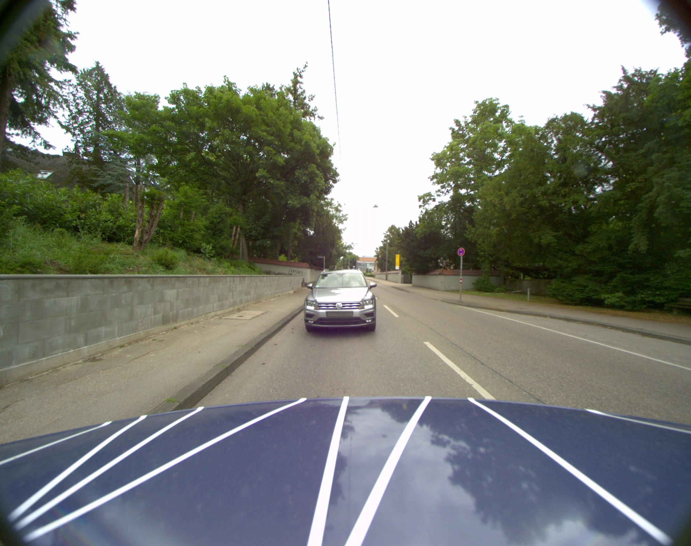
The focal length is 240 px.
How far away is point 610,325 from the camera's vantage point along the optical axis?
8208mm

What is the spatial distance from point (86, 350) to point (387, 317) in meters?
7.34

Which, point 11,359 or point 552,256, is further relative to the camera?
point 552,256

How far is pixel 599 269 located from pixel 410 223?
678 inches

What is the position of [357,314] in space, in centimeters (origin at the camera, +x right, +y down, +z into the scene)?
(26, 94, 582)

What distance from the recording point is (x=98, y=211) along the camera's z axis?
7.51m

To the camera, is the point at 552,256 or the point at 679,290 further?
the point at 552,256

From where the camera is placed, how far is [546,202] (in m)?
11.6

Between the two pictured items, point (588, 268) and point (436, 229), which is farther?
point (436, 229)

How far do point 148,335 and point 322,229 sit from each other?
67.6ft

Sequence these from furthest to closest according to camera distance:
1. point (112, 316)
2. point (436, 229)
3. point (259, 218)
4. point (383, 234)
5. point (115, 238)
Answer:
1. point (383, 234)
2. point (436, 229)
3. point (259, 218)
4. point (115, 238)
5. point (112, 316)

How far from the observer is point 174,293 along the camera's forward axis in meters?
5.50

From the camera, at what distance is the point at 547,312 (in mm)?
10679

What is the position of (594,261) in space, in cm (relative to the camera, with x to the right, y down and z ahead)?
(1158, -65, 1136)

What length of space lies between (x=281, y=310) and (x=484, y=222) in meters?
11.7

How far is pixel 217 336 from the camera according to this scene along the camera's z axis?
5.71 m

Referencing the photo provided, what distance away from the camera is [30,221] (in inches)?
237

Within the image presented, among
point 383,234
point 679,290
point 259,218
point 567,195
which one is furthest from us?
point 383,234

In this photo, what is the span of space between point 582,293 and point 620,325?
4.53 meters

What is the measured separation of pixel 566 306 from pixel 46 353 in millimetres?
18302

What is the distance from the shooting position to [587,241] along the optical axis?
1153cm

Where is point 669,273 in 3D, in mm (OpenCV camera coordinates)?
(12915, -97, 9705)

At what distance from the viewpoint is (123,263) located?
21.8 feet
